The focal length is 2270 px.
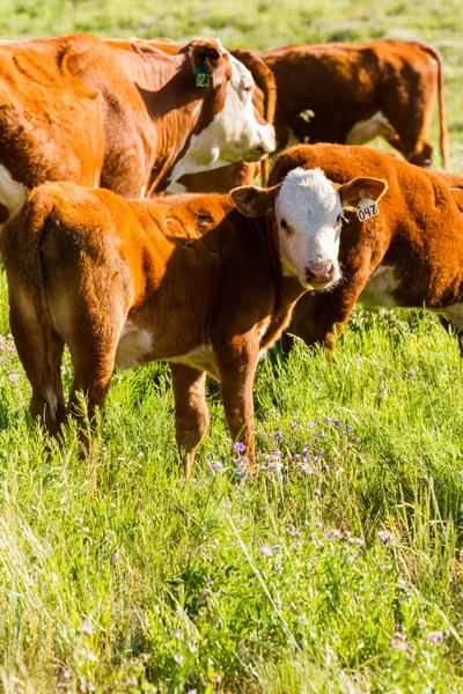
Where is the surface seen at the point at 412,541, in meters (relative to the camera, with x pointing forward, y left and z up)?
(9.41, -0.75, -0.81)

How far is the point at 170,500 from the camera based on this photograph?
9.85m

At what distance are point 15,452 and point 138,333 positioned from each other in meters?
1.73

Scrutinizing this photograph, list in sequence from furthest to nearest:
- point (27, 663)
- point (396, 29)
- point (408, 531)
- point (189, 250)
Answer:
point (396, 29) → point (189, 250) → point (408, 531) → point (27, 663)

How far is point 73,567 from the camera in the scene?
864cm

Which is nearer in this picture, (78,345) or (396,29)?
(78,345)

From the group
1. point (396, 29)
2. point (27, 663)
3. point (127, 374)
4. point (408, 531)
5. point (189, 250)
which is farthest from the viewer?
point (396, 29)

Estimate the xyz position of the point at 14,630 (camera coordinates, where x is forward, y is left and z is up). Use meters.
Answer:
(7.60, 0.73, -0.95)

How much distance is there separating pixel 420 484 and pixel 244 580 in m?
2.64

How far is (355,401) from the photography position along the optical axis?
12547 mm

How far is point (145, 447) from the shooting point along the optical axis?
11.6 meters

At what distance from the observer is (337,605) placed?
7.90 meters

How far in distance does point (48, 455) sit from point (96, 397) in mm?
443

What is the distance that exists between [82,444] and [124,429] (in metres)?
1.19

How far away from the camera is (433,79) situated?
26609 mm

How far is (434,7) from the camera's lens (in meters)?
59.8

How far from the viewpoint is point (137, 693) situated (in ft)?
21.9

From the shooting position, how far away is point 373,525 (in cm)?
996

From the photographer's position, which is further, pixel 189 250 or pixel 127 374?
pixel 127 374

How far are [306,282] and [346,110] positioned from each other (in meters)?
14.0

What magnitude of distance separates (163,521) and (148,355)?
7.16 feet

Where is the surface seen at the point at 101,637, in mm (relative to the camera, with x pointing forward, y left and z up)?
(7941, 456, -1019)
